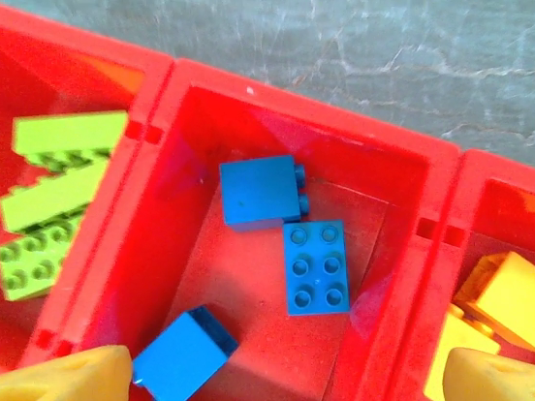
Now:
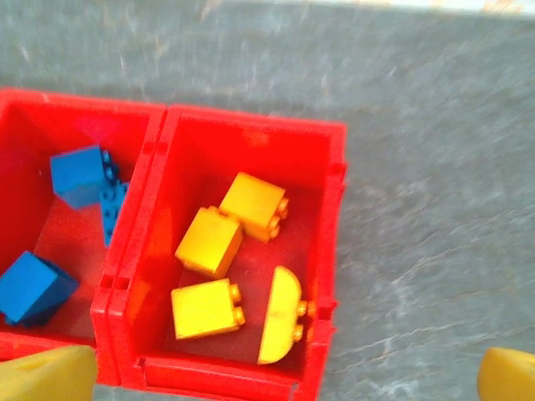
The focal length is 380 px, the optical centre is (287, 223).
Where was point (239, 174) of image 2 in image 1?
[511, 258]
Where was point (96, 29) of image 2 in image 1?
out of view
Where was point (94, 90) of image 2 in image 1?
[268, 37]
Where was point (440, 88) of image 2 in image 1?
out of view
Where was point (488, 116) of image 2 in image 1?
out of view
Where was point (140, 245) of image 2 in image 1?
out of view
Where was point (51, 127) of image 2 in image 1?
[236, 125]
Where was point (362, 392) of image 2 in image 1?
out of view
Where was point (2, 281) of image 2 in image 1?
[153, 350]
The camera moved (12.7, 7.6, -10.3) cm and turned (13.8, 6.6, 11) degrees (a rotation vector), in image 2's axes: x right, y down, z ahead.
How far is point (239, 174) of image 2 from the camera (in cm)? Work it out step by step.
Same point in image 1: (511, 258)
Lens distortion: small
Corrected for the turn = (511, 258) rotated by (-13.8, -6.6, -11) degrees = (474, 309)
Disparity in x = 474 − 239 = 235 px
Pixels from centre = 474 − 287 = 187 px
Depth = (focal length × move right − pixels from centre × move ahead) ÷ disparity = (380 × 12.7 − 187 × (-10.3)) ÷ 235 = (4826 − (-1926.1)) ÷ 235 = 6752.1 ÷ 235 = 28.7 cm
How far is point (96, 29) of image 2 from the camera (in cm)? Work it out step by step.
Same point in image 1: out of view, so can't triangulate
Depth ≈ 38.8 cm
